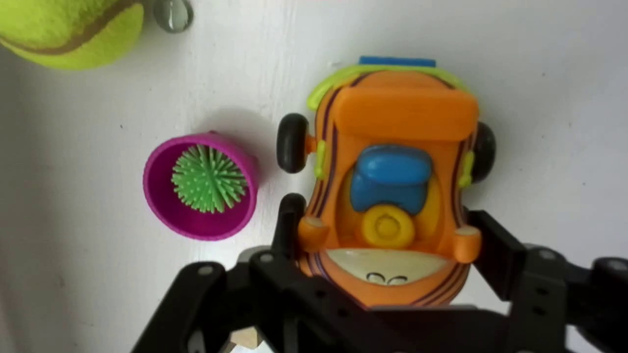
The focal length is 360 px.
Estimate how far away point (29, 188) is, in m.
0.236
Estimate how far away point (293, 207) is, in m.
0.166
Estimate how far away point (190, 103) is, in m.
0.200
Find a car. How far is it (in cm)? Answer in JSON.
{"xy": [402, 143], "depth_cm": 12.9}
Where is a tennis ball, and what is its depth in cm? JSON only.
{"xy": [70, 35], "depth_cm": 14.0}
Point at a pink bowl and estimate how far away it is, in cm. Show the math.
Pixel: (195, 224)
Endpoints: (143, 186), (258, 186)
Apparent size = 258 - 143 = 115 px
Real size: about 5.7 cm
Depth = focal length * real size / apparent size = 360 * 5.7 / 115 = 17.8 cm
